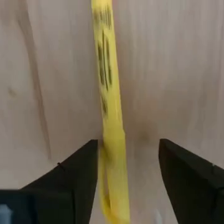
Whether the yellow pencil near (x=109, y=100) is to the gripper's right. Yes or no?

No.

